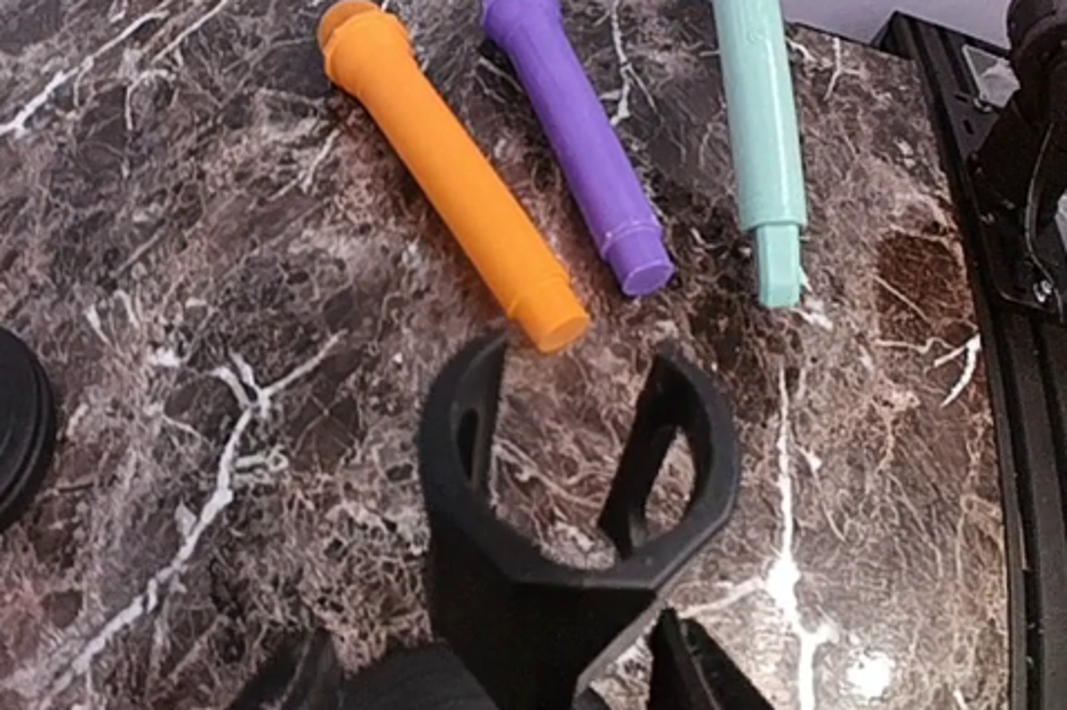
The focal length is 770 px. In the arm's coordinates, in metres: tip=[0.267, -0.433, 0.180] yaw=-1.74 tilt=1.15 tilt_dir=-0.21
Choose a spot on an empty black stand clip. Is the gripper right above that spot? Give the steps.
Empty black stand clip: at (552, 606)
Spot straight below the gripper: (495, 661)
Gap right in the picture ≈ 0.005 m
Gap up in the picture ≈ 0.002 m
Picture right, in the arm's axes = (cos(yaw), sin(yaw)) = (cos(-1.74), sin(-1.74)) = (-0.168, -0.986)
Picture up, in the arm's axes = (-sin(yaw), cos(yaw)) = (0.986, -0.168)
Move = gap right × picture right + gap up × picture up = 0.005 × (-0.168, -0.986) + 0.002 × (0.986, -0.168) = (0.001, -0.005) m
Target = tip + move = (0.267, -0.433) + (0.001, -0.005) = (0.268, -0.438) m
Distance to move = √(0.001² + (-0.005)²) = 0.005 m
Lined up (within 0.02 m)? 0.005 < 0.02, so yes
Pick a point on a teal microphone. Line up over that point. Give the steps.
Teal microphone: at (760, 99)
Spot straight below the gripper: (495, 661)
Gap right in the picture ≈ 0.132 m
Gap up in the picture ≈ 0.248 m
Picture right, in the arm's axes = (cos(yaw), sin(yaw)) = (cos(-1.74), sin(-1.74)) = (-0.168, -0.986)
Picture up, in the arm's axes = (-sin(yaw), cos(yaw)) = (0.986, -0.168)
Move = gap right × picture right + gap up × picture up = 0.132 × (-0.168, -0.986) + 0.248 × (0.986, -0.168) = (0.222, -0.172) m
Target = tip + move = (0.267, -0.433) + (0.222, -0.172) = (0.489, -0.605) m
Distance to move = √(0.222² + (-0.172)²) = 0.281 m
Lined up before moving (within 0.02 m)? 0.281 ≥ 0.02, so no
